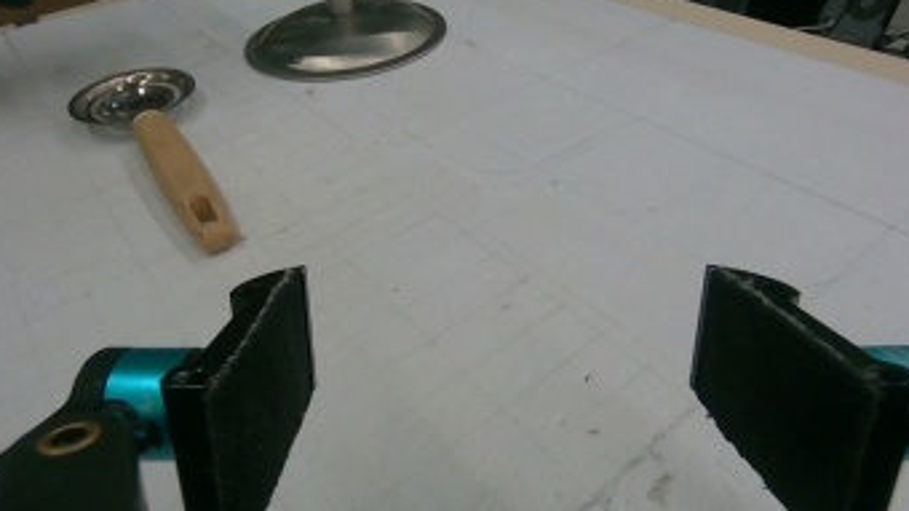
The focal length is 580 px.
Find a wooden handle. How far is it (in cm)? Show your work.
Pixel: (183, 175)
Edges: (166, 192), (205, 168)
Size in the image = √((205 - 166)² + (192 - 168)²) = 46 px
Actual size ≈ 2.1 cm
Distance = focal length · actual size / size in the image = 580 · 2.1 / 46 = 26.5 cm
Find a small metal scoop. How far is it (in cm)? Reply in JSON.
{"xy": [129, 97], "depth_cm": 36.6}
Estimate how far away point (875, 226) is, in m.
0.239
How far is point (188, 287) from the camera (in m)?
0.243
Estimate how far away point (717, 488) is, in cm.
16.4
